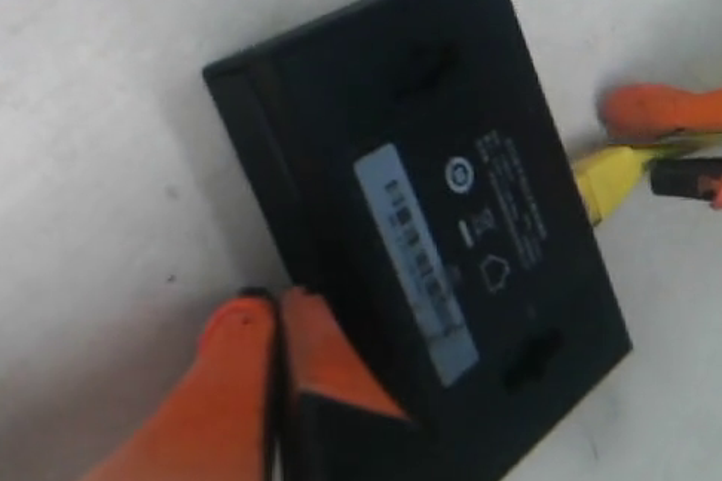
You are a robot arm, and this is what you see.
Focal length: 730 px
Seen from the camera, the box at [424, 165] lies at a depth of 0.119 m.
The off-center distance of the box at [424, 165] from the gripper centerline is 0.023 m right.
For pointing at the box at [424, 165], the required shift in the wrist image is up.
